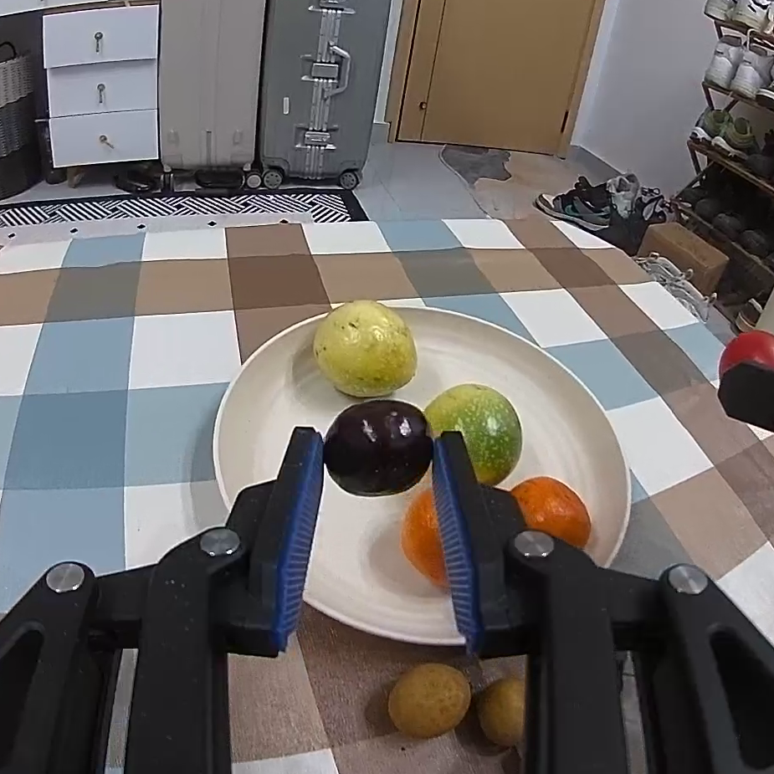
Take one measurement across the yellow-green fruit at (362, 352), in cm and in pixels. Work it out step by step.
Actual span ≈ 5.5 cm
Opposite edges: (325, 378), (405, 323)
Span in the image = √((405 − 325)² + (378 − 323)²) = 97 px
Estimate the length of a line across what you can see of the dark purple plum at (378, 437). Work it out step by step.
Actual span ≈ 2.7 cm
Opposite edges: (378, 398), (378, 496)
Span in the image = 496 − 398 = 98 px
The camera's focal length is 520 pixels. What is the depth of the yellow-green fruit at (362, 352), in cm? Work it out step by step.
Depth = focal length × actual span / span in the image = 520 × 5.5 / 97 = 29.5 cm
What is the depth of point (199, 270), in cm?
40.7
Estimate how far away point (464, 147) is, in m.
2.64
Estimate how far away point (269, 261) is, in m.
0.43
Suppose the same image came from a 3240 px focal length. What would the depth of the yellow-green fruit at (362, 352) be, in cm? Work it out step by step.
Depth = focal length × actual span / span in the image = 3240 × 5.5 / 97 = 183.7 cm
